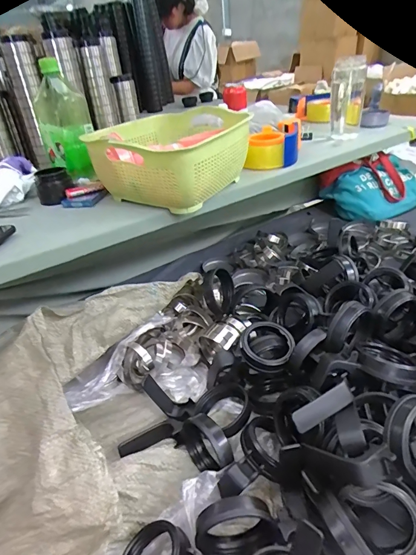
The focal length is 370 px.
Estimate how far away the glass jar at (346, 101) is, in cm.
82.4
